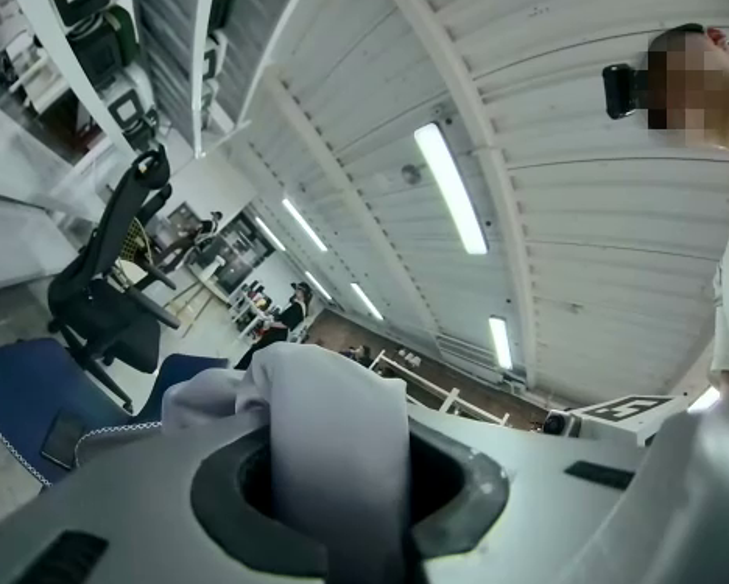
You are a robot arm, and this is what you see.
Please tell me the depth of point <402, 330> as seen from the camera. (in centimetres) Looks like 545.7cm.
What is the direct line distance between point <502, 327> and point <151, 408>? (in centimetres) The distance is about 309.4cm.
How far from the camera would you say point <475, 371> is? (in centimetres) Around 419.9cm.
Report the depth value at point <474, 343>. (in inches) About 162.6in.
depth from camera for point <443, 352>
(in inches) Point <443, 352> sits about 183.2in away.
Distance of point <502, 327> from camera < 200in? Yes.
